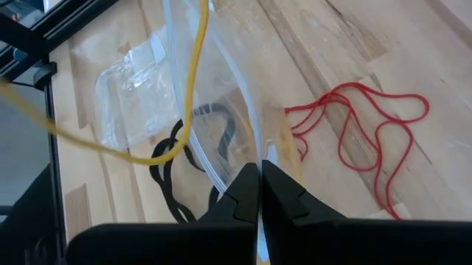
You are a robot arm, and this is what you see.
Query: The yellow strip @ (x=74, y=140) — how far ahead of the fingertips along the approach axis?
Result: 25.2cm
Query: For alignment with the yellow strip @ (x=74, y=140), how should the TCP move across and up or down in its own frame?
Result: 26.3cm left, 8.8cm down
